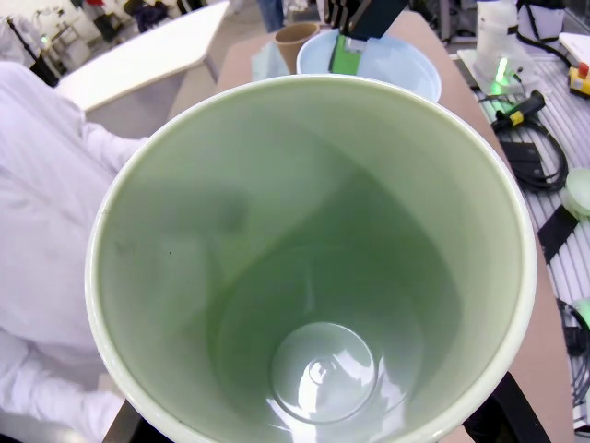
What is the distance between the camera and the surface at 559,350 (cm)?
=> 32.7 centimetres
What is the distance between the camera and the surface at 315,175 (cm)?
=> 12.9 centimetres
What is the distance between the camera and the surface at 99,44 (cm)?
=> 402.2 centimetres
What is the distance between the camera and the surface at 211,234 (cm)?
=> 12.3 centimetres
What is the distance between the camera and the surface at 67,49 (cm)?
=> 375.7 centimetres
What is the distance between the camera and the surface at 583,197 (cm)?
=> 50.9 centimetres
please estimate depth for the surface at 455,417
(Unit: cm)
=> 5.4 centimetres
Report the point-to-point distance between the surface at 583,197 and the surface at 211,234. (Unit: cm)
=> 73.9 centimetres
